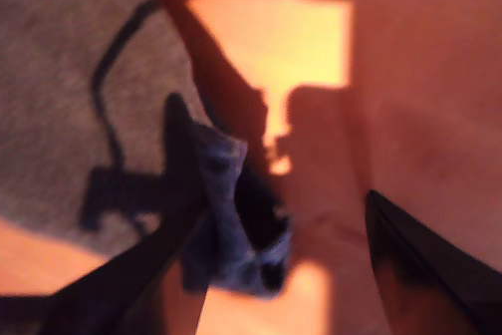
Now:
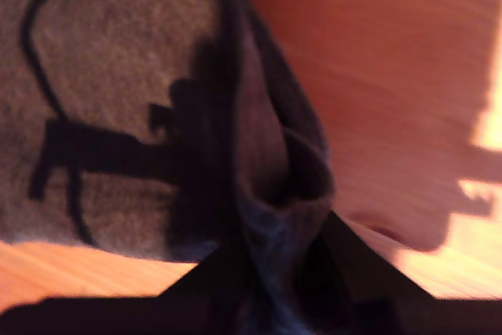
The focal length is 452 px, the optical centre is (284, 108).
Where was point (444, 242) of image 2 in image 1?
hidden
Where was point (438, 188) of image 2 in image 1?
[396, 185]
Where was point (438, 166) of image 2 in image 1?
[391, 159]
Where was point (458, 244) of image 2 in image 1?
hidden
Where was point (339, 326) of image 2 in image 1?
on the gripper
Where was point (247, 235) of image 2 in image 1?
on the gripper
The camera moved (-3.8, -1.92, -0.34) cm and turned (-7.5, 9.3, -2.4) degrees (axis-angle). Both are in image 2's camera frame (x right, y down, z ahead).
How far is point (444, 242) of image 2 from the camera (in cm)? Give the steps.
Same point in image 1: hidden, so can't triangulate
Depth ~ 14.8 cm
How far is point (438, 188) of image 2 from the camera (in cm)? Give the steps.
Same point in image 1: (396, 185)
Lens distortion: small
Corrected for the turn = (396, 185) rotated by (7.5, -9.3, 2.4) degrees = (317, 127)
Parallax in x = 317 - 438 = -121 px
Pixels from centre = 317 - 284 = 33 px
Depth = (focal length * move right - pixels from centre * move ahead) / parallax = (452 * (-3.8) - 33 * (-0.34)) / (-121) = (-1717.6 - (-11.22)) / (-121) = -1706.38 / (-121) = 14.1 cm
